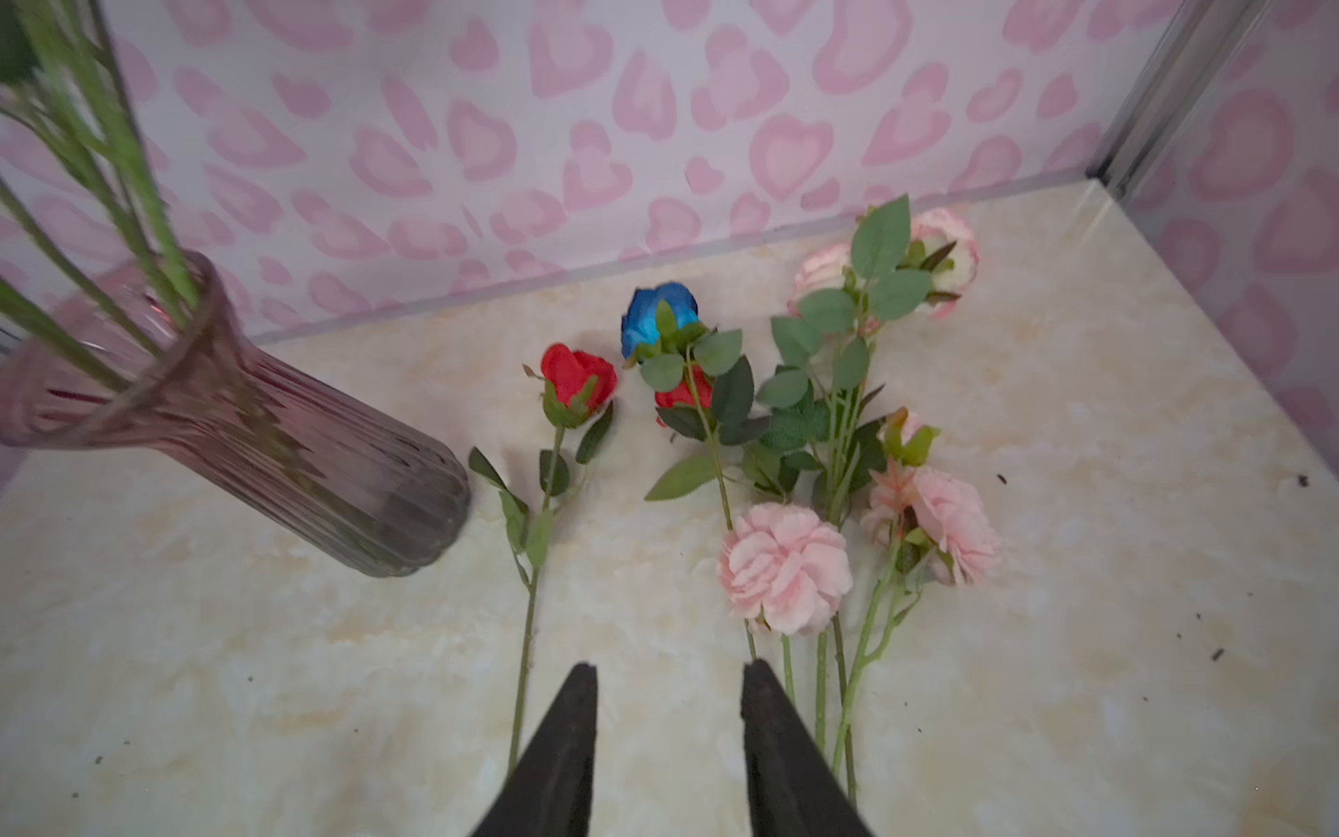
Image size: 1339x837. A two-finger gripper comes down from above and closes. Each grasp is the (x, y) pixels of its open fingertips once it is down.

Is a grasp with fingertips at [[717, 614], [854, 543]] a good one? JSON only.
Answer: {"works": true}

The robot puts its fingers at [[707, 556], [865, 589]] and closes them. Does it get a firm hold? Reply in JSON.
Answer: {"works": true}

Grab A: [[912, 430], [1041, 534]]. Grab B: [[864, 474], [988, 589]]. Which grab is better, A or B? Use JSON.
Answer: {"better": "B", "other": "finger_hits_object"}

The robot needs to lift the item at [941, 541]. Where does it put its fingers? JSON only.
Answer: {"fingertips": [[845, 502], [1006, 556]]}

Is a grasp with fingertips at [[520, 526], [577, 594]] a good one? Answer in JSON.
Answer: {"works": true}

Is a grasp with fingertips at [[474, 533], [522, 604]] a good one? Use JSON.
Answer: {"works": false, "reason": "misses"}

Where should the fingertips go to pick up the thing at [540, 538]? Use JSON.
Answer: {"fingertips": [[527, 517], [584, 587]]}

